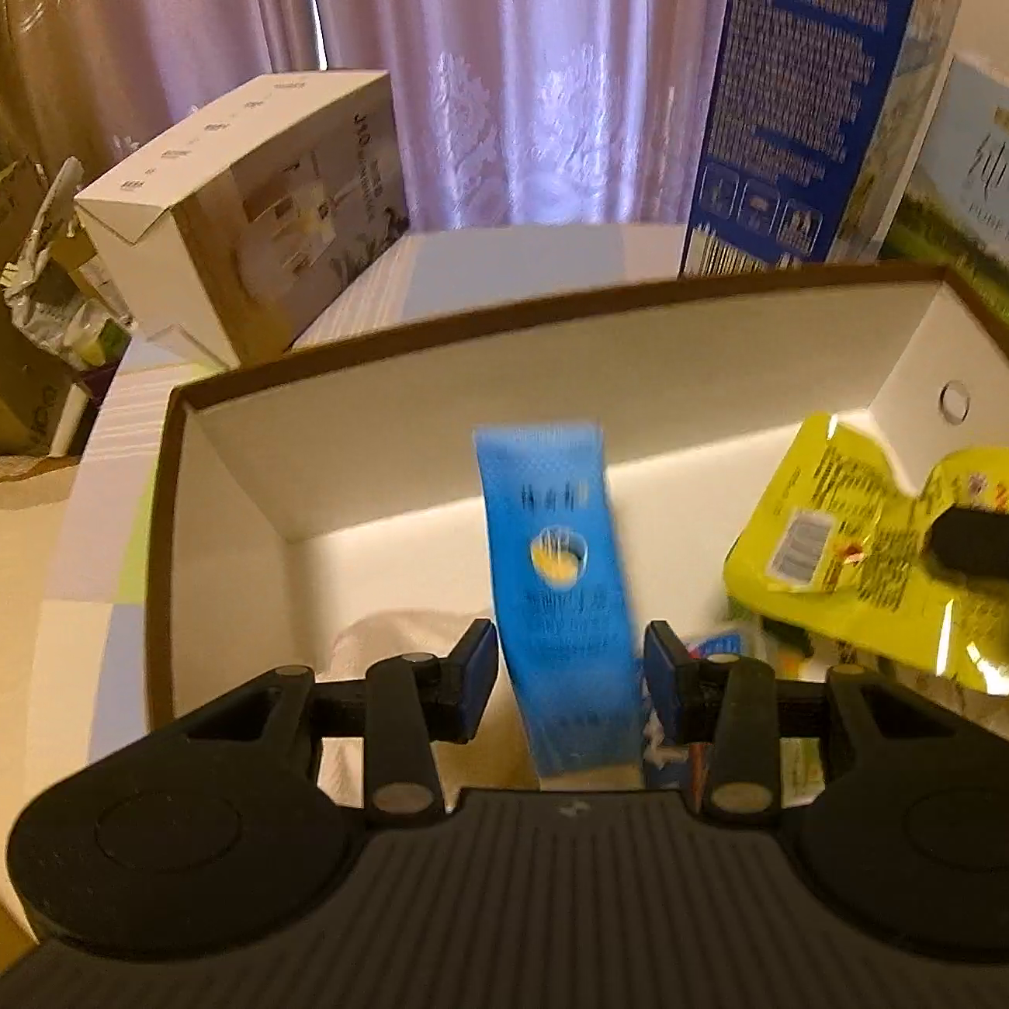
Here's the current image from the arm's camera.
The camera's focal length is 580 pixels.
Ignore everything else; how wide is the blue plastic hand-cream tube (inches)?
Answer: about 1.5 inches
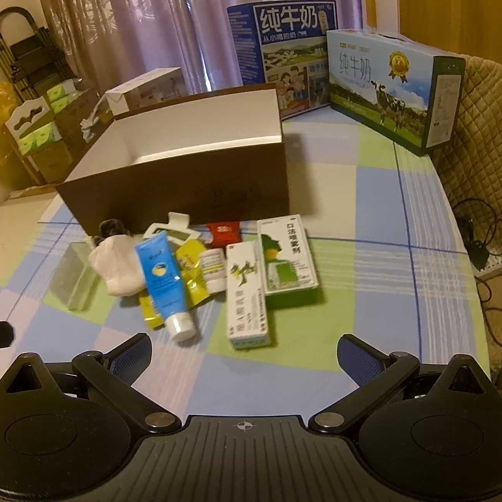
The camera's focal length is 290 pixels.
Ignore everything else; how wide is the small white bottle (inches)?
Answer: about 1.0 inches
